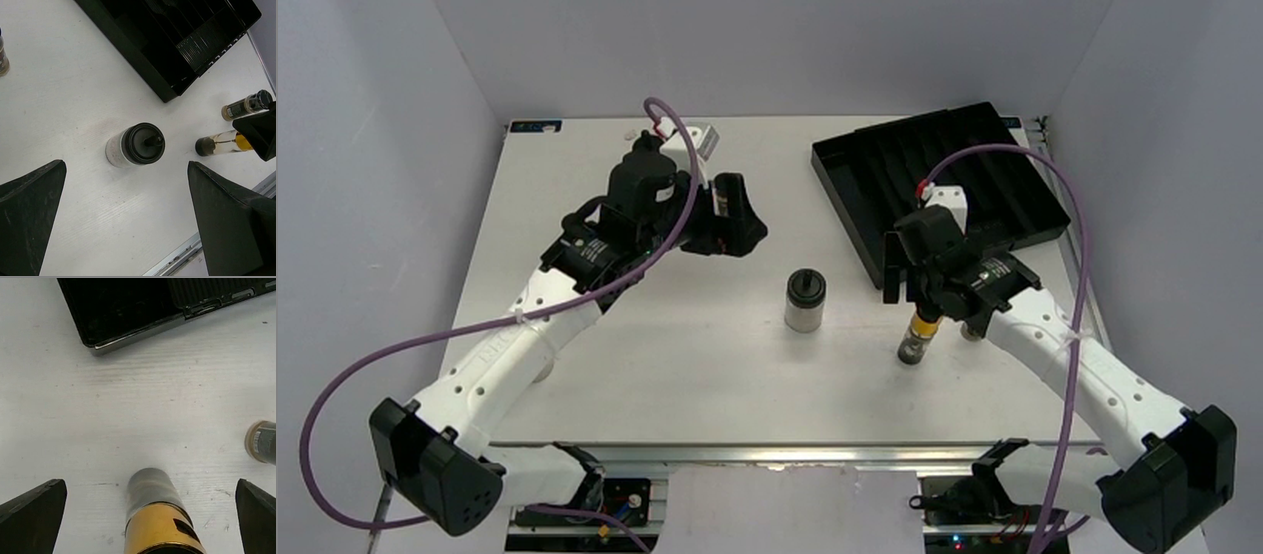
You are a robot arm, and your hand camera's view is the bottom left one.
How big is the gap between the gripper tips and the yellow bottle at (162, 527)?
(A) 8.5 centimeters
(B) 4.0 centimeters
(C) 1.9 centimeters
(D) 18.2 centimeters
(C)
